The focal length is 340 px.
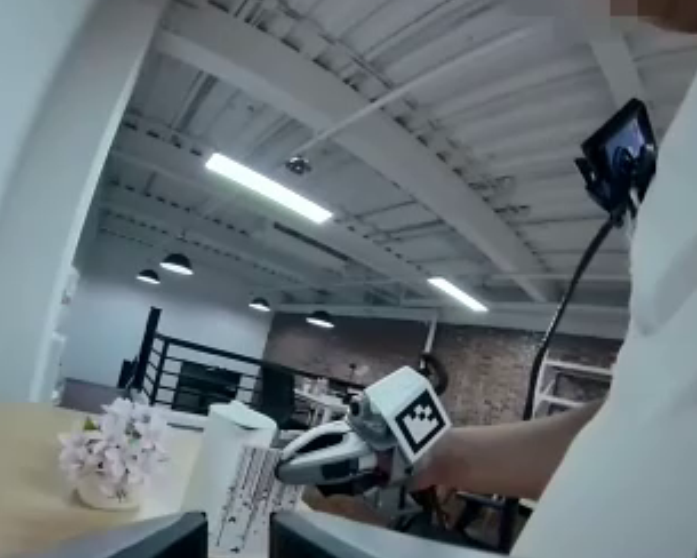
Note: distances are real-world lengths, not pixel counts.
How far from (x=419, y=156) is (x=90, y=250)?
3985 mm

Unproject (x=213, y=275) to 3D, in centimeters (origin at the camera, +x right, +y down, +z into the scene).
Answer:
(-178.1, -7.8, 443.0)

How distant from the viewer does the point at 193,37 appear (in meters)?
1.648

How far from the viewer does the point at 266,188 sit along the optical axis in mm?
2760

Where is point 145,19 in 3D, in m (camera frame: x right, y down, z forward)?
(-0.842, -1.299, 1.299)

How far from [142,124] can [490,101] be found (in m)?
2.992

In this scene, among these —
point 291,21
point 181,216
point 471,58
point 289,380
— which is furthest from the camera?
point 181,216

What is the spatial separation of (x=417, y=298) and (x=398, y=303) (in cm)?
26.1

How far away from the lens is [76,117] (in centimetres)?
107.7

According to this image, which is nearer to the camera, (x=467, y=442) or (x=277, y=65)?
(x=467, y=442)

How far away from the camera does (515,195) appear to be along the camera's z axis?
327.5 centimetres

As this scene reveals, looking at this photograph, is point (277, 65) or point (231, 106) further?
point (231, 106)

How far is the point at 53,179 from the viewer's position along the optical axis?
1.008 m

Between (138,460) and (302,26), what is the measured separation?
2.374 metres

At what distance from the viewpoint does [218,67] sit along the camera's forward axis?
6.007 ft

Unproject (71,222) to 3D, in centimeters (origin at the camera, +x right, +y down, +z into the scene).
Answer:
(-102.9, -26.1, 105.0)

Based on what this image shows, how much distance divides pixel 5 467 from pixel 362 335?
4.537m

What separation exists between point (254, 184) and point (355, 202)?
139.6cm

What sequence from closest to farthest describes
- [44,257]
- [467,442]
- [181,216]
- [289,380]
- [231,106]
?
[467,442] < [44,257] < [231,106] < [289,380] < [181,216]

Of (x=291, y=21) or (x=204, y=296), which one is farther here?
(x=204, y=296)

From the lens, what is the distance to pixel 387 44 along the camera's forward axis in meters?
2.029

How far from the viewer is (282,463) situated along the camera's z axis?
0.352m

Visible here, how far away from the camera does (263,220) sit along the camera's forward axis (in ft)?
14.442
